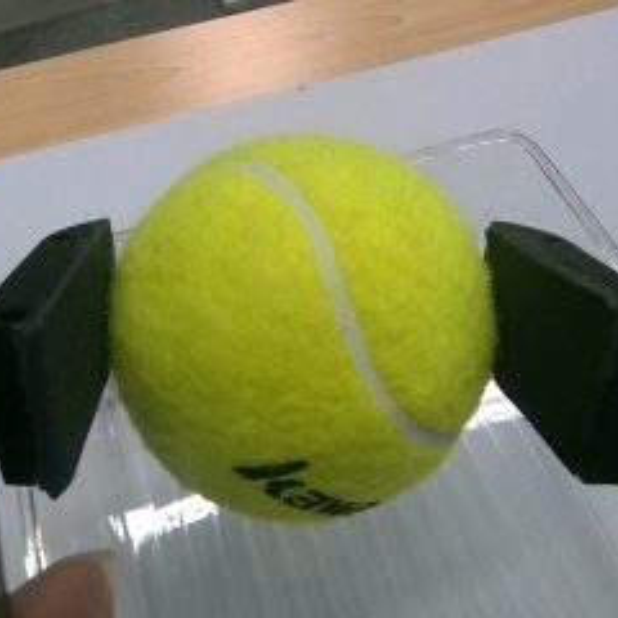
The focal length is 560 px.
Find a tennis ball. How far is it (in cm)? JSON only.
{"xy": [302, 312], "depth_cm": 6.5}
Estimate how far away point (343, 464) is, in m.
0.071
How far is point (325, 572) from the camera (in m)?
0.173
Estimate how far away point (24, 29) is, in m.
1.418
